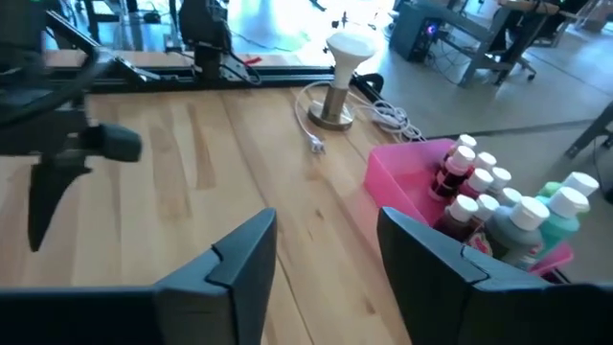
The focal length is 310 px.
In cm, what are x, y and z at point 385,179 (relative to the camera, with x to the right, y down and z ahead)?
(11.9, 1.5, 46.1)

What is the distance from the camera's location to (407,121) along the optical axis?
2.118 ft

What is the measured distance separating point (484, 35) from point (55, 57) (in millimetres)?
3448

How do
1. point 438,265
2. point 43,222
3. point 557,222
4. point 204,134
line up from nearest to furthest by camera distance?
point 438,265
point 43,222
point 557,222
point 204,134

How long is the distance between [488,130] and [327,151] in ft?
8.358

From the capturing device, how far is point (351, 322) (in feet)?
1.151

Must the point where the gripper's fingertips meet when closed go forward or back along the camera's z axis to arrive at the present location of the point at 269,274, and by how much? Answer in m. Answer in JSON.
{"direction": "back", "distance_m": 0.019}

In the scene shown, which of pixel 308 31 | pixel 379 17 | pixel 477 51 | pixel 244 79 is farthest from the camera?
pixel 379 17

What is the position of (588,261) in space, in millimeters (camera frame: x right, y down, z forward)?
(1562, 507, 1699)

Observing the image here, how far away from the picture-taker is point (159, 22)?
2441mm

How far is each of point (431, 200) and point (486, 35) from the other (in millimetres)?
3210

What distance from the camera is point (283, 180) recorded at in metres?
0.499

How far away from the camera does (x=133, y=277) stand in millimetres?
341

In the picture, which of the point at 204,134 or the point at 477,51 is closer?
the point at 204,134

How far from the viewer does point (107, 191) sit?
0.419m

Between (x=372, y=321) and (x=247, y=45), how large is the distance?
3.015 m

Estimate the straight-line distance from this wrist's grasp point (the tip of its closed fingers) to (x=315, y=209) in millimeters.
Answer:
359

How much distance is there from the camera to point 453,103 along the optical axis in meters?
2.885

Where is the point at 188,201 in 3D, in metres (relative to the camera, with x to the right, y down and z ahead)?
(-0.162, 0.045, 0.432)

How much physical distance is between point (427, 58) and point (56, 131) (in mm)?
3924

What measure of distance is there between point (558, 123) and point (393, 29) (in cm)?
208.6

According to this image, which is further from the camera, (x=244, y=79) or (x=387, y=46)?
(x=387, y=46)

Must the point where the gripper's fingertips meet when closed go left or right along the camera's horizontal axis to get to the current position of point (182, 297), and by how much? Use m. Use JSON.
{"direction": "left", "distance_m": 0.026}

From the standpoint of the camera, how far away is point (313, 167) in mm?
536

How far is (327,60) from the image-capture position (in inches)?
33.42

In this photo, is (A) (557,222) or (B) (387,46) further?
(B) (387,46)

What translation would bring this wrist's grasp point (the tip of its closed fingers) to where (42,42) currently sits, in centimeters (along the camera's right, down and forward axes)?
(-20.5, -11.2, 12.0)
